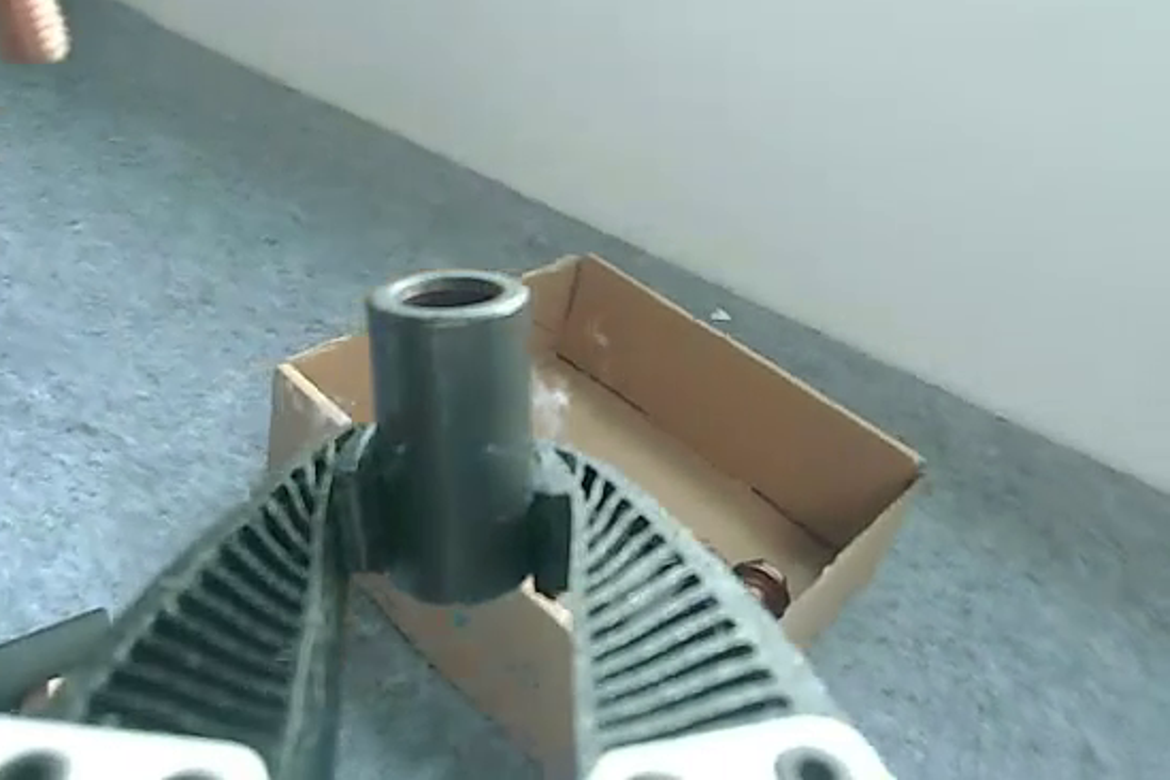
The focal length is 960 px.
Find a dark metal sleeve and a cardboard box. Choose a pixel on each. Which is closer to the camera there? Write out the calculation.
Dark metal sleeve: pixel (448, 331), depth ≈ 9.9 cm
Cardboard box: pixel (778, 476), depth ≈ 35.0 cm
Compare the depths: 9.9 < 35.0
Closer: dark metal sleeve
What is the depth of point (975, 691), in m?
0.302
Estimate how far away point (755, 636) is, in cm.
8.6
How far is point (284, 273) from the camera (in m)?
0.438
